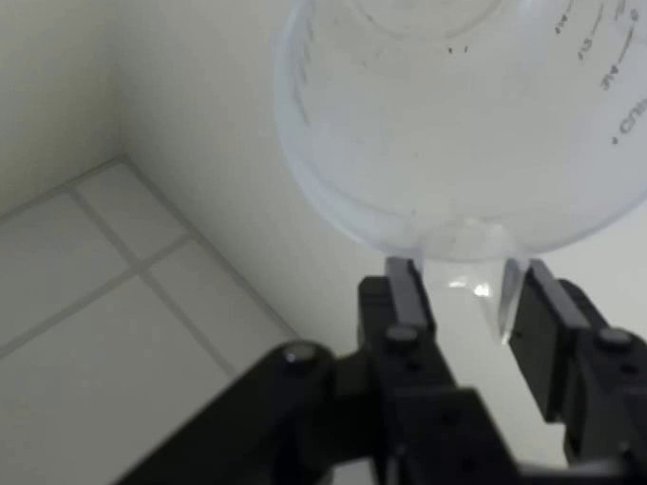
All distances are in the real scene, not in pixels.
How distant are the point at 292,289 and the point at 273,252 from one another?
7.5 cm

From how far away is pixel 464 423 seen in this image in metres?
0.097

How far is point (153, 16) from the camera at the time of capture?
1081 millimetres

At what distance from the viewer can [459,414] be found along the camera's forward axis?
9.9 cm

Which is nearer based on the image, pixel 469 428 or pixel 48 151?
pixel 469 428

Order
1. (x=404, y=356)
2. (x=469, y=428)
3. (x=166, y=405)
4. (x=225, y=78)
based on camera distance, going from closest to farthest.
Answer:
(x=469, y=428) < (x=404, y=356) < (x=225, y=78) < (x=166, y=405)

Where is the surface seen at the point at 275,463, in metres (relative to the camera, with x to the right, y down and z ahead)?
(-0.007, 0.033, 0.104)

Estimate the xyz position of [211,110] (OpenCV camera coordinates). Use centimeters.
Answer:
(-17.8, -21.1, 110.6)

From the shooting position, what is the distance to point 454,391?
10.5cm

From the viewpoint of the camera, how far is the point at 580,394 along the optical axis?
12.6 centimetres

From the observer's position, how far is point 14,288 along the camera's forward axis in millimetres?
1375

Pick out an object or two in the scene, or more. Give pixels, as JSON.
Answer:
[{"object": "clear jug", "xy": [487, 107]}]

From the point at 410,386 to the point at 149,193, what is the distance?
145.2cm

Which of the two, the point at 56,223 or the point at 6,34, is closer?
the point at 6,34

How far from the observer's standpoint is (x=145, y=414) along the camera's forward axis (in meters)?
1.308

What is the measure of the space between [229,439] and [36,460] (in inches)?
51.23

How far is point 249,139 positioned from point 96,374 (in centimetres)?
57.6

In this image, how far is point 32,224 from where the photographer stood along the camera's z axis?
1.436 metres
